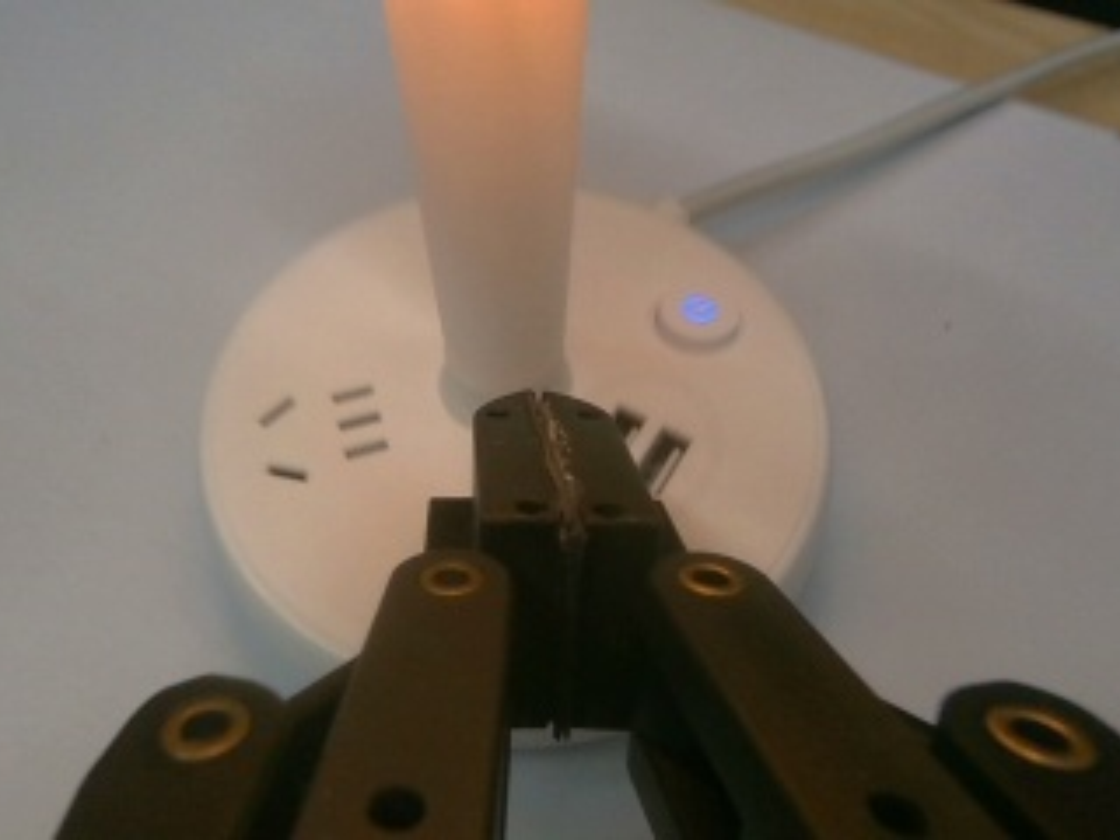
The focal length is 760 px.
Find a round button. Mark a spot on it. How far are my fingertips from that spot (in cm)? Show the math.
Where the fingertips would meet: at (521, 464), depth: about 11.2 cm
Round button: at (694, 320), depth: about 14.5 cm
Ahead = object depth - fingertip depth = 14.5 - 11.2 = 3.3 cm
Right of the fingertips: about 3.6 cm
Down from the fingertips: about -2.5 cm
Total distance = sqrt(ahead^2 + right^2 + down^2) = sqrt(3.3^2 + 3.6^2 + (-2.5)^2) = 5.5 cm
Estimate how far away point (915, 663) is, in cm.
13.7
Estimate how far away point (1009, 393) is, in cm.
16.8
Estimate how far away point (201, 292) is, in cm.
20.1
